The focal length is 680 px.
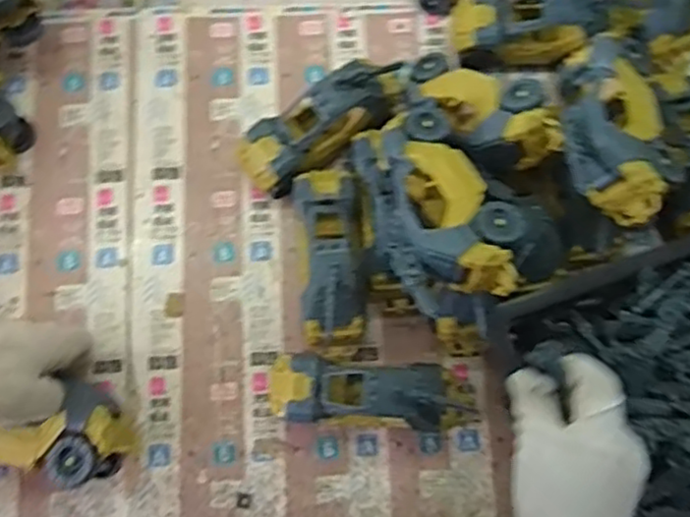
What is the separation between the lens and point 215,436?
63.3 centimetres

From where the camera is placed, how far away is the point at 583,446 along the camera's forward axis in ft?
1.333

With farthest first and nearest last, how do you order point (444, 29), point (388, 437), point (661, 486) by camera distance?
point (444, 29), point (388, 437), point (661, 486)

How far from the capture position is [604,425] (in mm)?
401

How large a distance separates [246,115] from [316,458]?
351 millimetres

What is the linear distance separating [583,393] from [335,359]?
0.257m

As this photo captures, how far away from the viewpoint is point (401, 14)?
2.422ft

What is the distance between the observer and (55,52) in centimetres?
71.8

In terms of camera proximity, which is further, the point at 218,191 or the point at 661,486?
the point at 218,191

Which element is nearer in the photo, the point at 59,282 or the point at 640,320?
the point at 640,320

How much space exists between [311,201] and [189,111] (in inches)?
7.25

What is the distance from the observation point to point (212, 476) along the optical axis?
2.049 ft

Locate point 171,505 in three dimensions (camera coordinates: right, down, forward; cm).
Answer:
(-15.6, 22.3, 61.8)

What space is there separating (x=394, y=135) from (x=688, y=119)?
306mm

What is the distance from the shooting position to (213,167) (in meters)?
0.697

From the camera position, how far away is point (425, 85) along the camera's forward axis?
652 mm

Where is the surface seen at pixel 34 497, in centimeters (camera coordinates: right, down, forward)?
(-28.0, 21.6, 61.8)

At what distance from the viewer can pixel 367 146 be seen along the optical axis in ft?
2.105

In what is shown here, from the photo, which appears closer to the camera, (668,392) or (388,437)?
(668,392)

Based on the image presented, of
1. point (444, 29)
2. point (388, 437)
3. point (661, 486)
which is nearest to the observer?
point (661, 486)

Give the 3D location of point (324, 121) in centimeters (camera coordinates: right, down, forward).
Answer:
(-1.9, -12.6, 63.2)

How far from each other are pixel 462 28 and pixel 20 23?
0.427m

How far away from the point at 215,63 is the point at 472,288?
0.373m
